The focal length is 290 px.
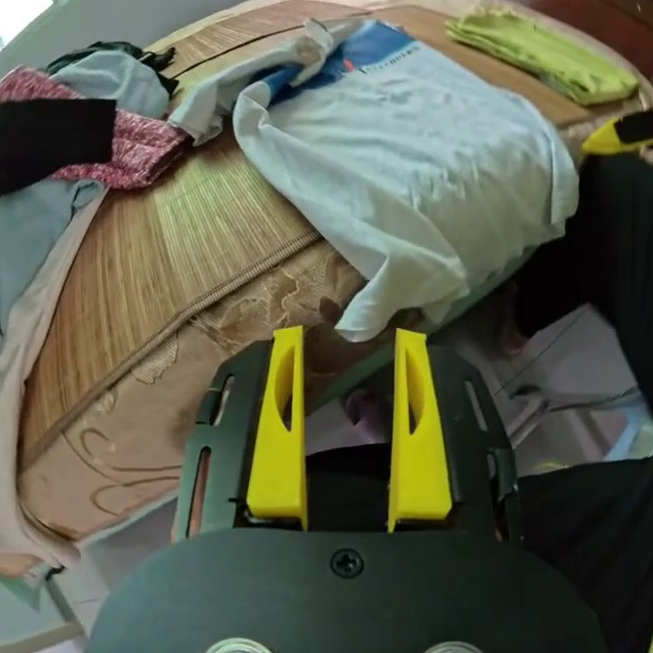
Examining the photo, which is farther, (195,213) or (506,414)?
(506,414)

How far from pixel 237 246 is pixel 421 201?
7.89 inches

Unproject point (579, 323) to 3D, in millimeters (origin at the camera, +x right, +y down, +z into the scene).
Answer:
(913, -20, 793)

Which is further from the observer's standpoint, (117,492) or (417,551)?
(117,492)

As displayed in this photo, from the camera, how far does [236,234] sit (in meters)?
0.302

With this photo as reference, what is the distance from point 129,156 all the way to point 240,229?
11.77 inches

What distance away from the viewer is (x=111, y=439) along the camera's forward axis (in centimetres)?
27.4

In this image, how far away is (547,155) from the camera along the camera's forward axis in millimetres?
278

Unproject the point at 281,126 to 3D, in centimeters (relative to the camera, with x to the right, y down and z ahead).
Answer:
(-7.2, -29.8, 37.2)

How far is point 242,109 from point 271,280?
26.9 cm

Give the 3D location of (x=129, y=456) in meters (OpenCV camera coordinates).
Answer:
(-0.244, 0.155, 0.286)

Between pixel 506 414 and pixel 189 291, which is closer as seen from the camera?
pixel 189 291

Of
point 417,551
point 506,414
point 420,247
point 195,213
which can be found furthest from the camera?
point 506,414

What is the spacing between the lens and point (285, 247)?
0.283 meters

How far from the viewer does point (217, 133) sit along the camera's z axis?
397 mm

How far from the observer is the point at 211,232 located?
31.1 cm

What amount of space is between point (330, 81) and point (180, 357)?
505mm

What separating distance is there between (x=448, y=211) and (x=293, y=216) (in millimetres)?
167

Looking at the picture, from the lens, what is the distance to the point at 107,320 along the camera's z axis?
0.987ft

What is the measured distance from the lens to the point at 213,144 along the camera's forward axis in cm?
39.4

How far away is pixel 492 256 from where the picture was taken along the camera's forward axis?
32.5 cm

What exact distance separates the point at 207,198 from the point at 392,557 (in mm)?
398

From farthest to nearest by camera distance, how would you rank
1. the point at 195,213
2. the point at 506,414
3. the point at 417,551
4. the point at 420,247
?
the point at 506,414, the point at 195,213, the point at 420,247, the point at 417,551
